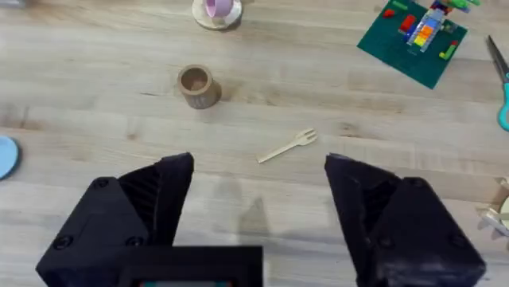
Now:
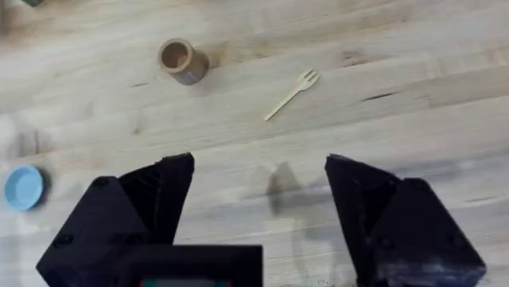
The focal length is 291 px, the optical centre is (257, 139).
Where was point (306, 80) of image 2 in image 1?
[305, 137]
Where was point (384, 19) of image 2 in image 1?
[383, 105]
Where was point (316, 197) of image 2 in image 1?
[286, 248]
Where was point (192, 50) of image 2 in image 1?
[211, 80]
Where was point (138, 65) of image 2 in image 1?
[153, 76]
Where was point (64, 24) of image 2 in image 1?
[93, 16]
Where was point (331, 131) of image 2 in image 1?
[316, 189]
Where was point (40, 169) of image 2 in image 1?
[18, 144]
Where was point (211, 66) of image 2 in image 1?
[222, 98]
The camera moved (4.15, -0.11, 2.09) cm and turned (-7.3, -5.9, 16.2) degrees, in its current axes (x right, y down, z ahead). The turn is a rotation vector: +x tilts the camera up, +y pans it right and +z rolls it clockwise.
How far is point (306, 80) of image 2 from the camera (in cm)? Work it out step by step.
Same point in image 1: (305, 137)
Lens distortion: small
With the camera's turn undone = (305, 137) rotated by (7.3, 5.9, -16.2) degrees = (329, 82)
Parallax in x = 329 − 306 = 23 px
Pixels from centre = 329 − 257 = 72 px
Depth = (focal length × move right − pixels from centre × move ahead) ÷ parallax = (291 × 4.15 − 72 × 2.09) ÷ 23 = (1207.65 − 150.48) ÷ 23 = 1057.17 ÷ 23 = 46.0 cm
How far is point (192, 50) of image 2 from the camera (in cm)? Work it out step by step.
Same point in image 1: (211, 80)
Lens distortion: small
With the camera's turn undone = (211, 80) rotated by (7.3, 5.9, -16.2) degrees = (220, 53)
Parallax in x = 220 − 192 = 28 px
Pixels from centre = 220 − 257 = -37 px
Depth = (focal length × move right − pixels from centre × move ahead) ÷ parallax = (291 × 4.15 − (-37) × 2.09) ÷ 28 = (1207.65 − (-77.33)) ÷ 28 = 1284.98 ÷ 28 = 45.9 cm
